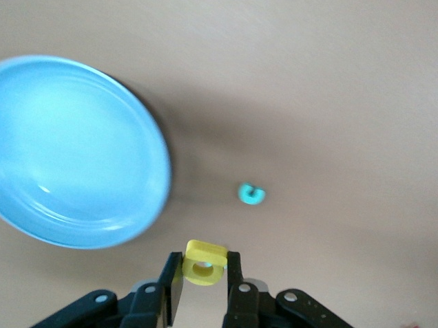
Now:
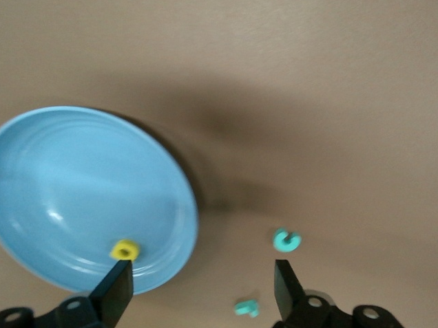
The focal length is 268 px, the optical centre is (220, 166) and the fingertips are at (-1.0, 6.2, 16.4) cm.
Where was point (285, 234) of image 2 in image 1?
[250, 188]
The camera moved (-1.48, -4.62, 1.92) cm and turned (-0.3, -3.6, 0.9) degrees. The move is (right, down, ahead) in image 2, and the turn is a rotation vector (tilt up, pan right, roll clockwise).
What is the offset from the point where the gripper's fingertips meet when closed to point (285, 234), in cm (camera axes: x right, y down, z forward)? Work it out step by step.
In image 1: (250, 188)
Lens distortion: small
With the camera's turn undone = (250, 188) rotated by (0.3, 3.6, -0.9) degrees = (268, 186)
Parallax in y = 186 − 234 = -48 px
Pixels from centre = 186 − 166 = 20 px
Depth = (focal length × move down − pixels from centre × move ahead) / parallax = (268 × (-4.62) − 20 × 1.92) / (-48) = (-1238.16 − 38.4) / (-48) = -1276.56 / (-48) = 26.6 cm
Right of the camera = (x − centre x) × depth / focal length = (285 − 220) × 26.6 / 268 = 6.5 cm
Down from the camera = (y − centre y) × depth / focal length = (234 − 166) × 26.6 / 268 = 6.7 cm
From the fingertips = (right, down, depth) − fingertips = (6.5, 6.7, 26.6) − (-1.0, 6.2, 16.4) = (7.5, 0.5, 10.2) cm
Between the fingers? no
